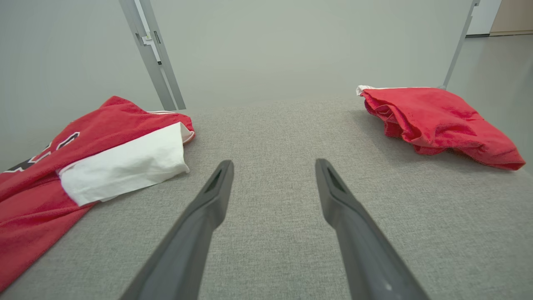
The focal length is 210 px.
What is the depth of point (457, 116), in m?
0.28
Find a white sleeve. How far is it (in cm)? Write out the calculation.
Location: (135, 165)
Edges: (65, 190), (182, 147)
Size in pixels = sqrt((182 - 65)^2 + (190 - 147)^2) = 125 px
Actual size: about 12.9 cm
Depth = focal length * actual size / size in pixels = 210 * 12.9 / 125 = 21.7 cm
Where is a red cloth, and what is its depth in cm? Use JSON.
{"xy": [426, 115], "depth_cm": 23.4}
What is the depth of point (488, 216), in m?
0.18
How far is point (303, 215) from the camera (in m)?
0.20
